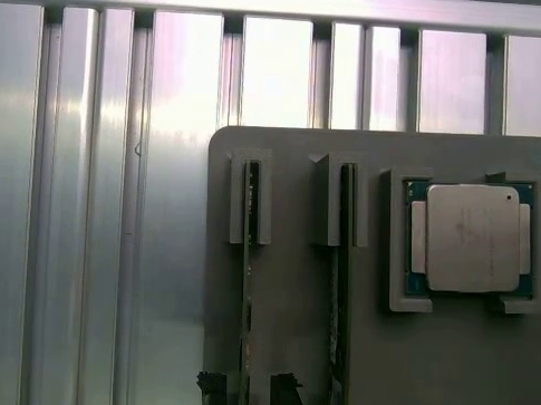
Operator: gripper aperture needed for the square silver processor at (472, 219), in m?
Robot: That'd be about 0.038 m.
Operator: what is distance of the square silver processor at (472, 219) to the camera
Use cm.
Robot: 17.2 cm from the camera.
